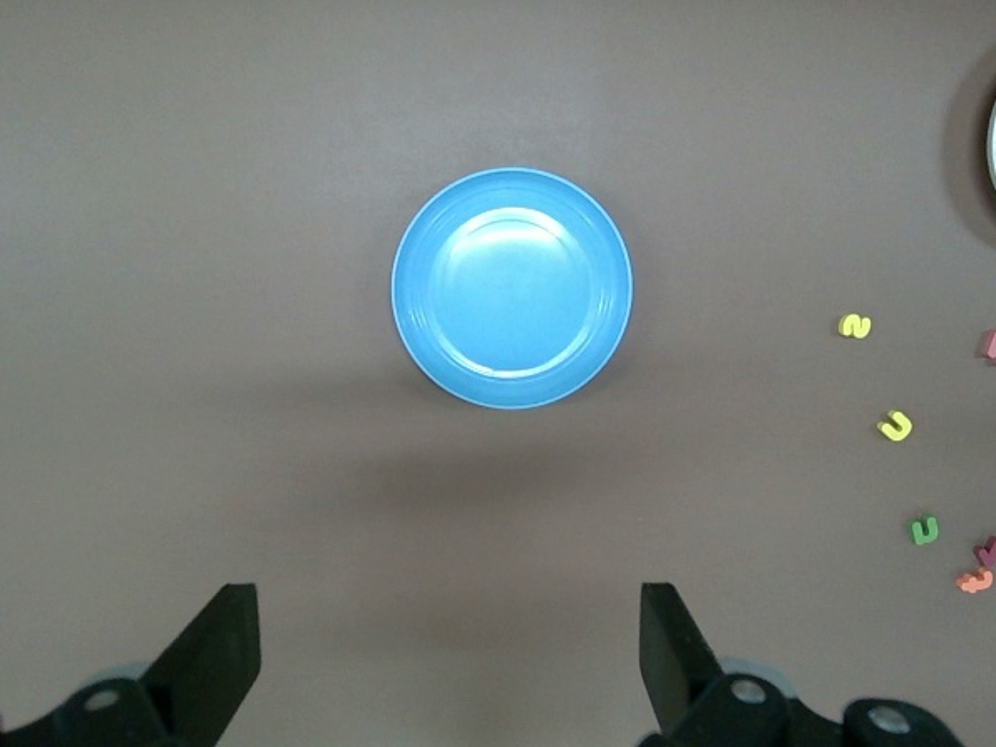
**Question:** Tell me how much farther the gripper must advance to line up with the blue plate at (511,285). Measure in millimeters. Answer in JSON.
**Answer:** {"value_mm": 391}

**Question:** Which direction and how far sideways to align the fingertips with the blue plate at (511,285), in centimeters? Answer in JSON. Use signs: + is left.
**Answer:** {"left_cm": -2.6}

